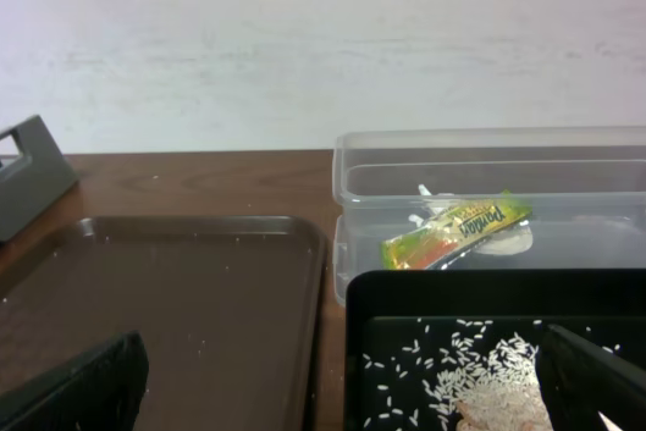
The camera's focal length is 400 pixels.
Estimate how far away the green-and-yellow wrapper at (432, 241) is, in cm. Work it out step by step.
True span ≈ 12.4 cm
Opposite edges: (384, 266), (515, 200)
Span in the image = √((515 - 384)² + (266 - 200)²) = 147 px
Distance = focal length × true span / span in the image = 400 × 12.4 / 147 = 33.7 cm
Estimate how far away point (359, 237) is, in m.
0.297
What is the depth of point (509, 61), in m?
0.534
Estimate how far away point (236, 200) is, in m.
0.493
